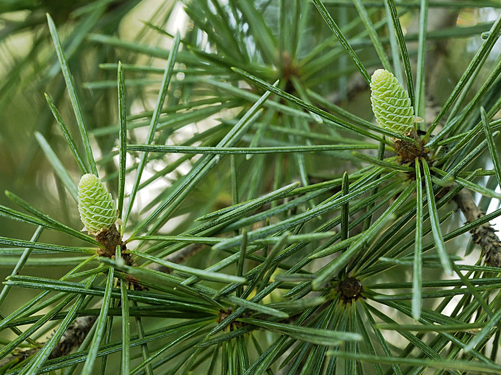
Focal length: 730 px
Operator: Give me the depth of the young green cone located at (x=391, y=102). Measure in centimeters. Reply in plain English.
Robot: From the lens, the young green cone located at (x=391, y=102) is about 14.7 centimeters away.
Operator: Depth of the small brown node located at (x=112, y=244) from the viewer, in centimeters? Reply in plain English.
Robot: In camera coordinates, the small brown node located at (x=112, y=244) has a depth of 15.0 centimeters.
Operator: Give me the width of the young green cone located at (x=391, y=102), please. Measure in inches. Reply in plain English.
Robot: The width across the young green cone located at (x=391, y=102) works out to 0.3 inches.
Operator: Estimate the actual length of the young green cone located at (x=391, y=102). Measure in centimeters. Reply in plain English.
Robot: The length of the young green cone located at (x=391, y=102) is about 1.4 centimeters.
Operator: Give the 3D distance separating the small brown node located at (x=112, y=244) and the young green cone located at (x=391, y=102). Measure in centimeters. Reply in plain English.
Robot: The young green cone located at (x=391, y=102) lies at a distance from the small brown node located at (x=112, y=244) of about 6.4 centimeters.
